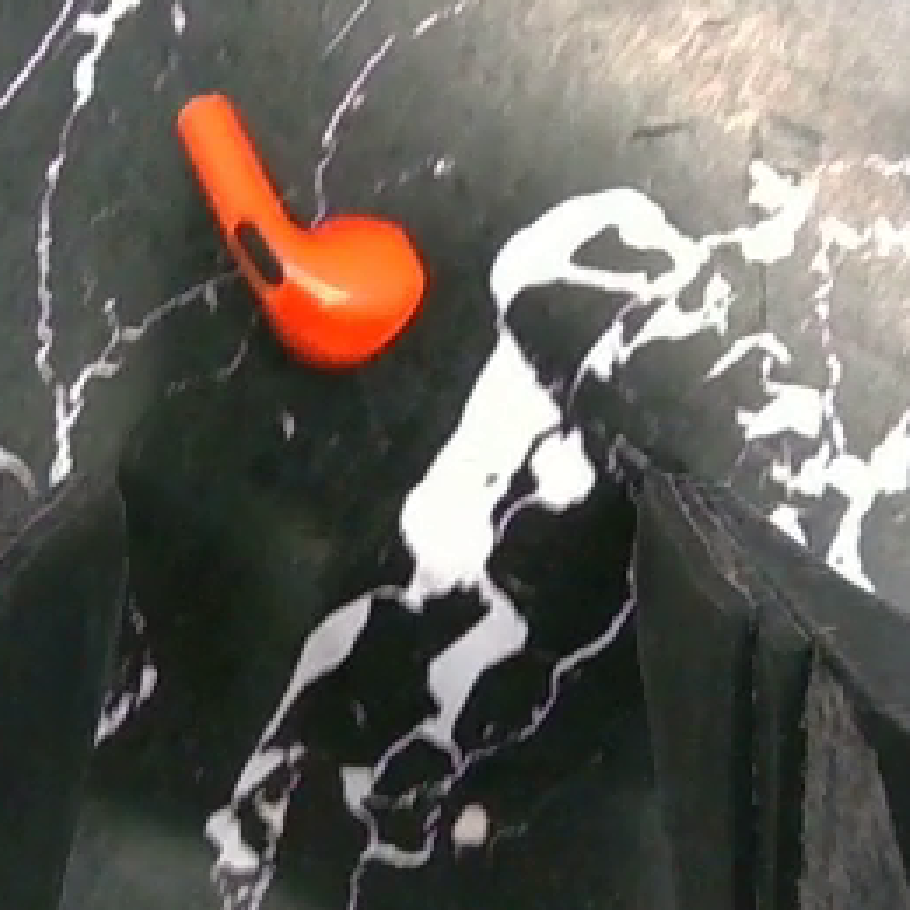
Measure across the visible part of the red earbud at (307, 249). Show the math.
Actual size ≈ 3.3 cm
Opposite edges: (180, 123), (393, 335)
Size in pixels = √((393 - 180)² + (335 - 123)²) = 301 px
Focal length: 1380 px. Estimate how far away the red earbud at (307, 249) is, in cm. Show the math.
Distance = focal length × actual size / size in pixels = 1380 × 3.3 / 301 = 15.1 cm
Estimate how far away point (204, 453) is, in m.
0.157
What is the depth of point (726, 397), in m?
0.152
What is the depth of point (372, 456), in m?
0.155
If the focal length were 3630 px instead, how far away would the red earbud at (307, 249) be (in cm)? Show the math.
Distance = focal length × actual size / size in pixels = 3630 × 3.3 / 301 = 39.8 cm
